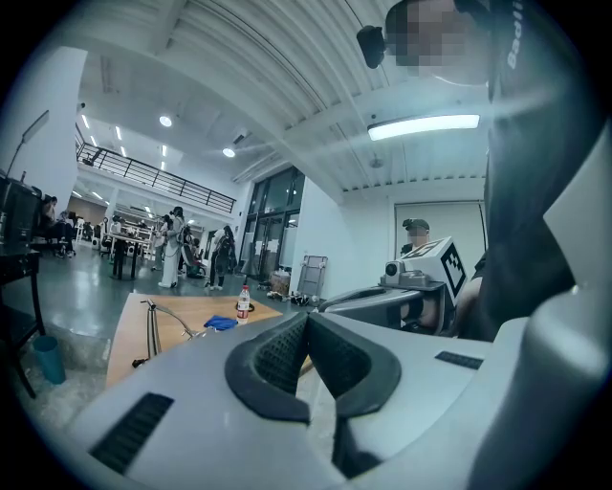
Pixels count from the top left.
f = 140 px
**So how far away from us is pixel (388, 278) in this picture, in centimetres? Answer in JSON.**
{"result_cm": 18.6}

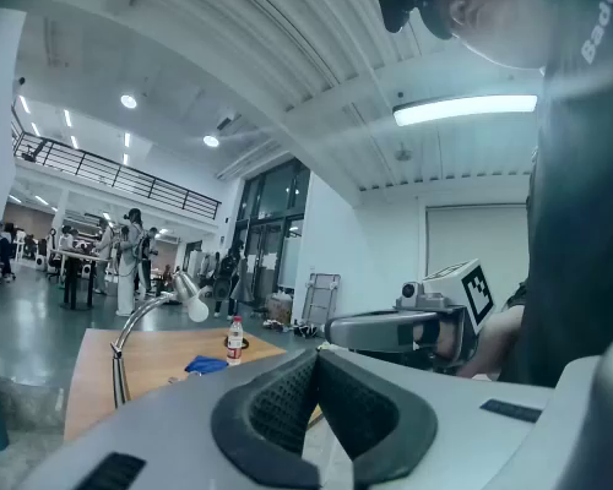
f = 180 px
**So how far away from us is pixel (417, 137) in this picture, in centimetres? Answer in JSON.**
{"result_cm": 181.2}

